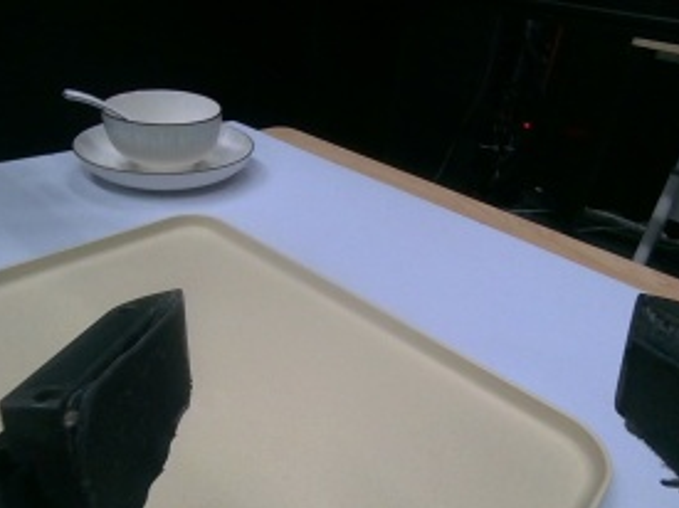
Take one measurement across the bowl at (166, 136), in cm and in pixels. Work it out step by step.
True size ≈ 10.4 cm
Edges: (104, 129), (218, 129)
Size in the image = 218 − 104 = 114 px
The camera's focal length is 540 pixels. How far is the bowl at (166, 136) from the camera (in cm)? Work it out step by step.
Depth = focal length × true size / size in the image = 540 × 10.4 / 114 = 49.3 cm
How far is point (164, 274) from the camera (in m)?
0.399
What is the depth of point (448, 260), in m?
0.467
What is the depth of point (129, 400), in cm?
7.5
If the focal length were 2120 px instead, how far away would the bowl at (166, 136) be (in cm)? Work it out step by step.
Depth = focal length × true size / size in the image = 2120 × 10.4 / 114 = 193.4 cm
